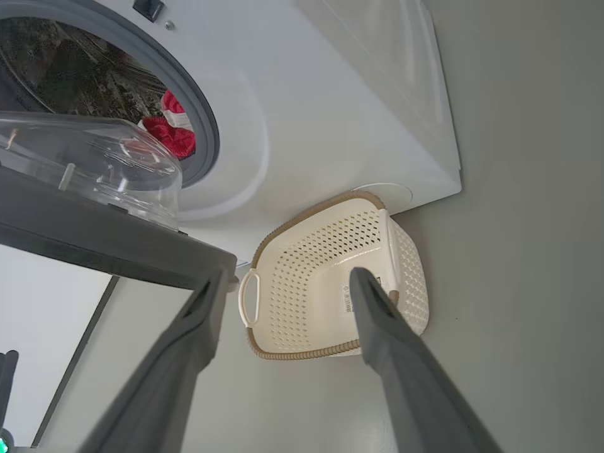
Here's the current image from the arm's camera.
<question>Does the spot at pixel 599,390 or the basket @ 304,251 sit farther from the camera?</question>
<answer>The basket @ 304,251 sits farther back.</answer>
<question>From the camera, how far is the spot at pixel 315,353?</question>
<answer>Its depth is about 42.6 centimeters.</answer>
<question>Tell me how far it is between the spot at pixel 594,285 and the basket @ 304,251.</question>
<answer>About 40.8 centimeters apart.</answer>
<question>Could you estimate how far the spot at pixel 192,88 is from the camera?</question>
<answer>Looks like 32.8 centimeters.</answer>
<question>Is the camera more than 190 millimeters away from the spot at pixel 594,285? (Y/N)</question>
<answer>Y.</answer>
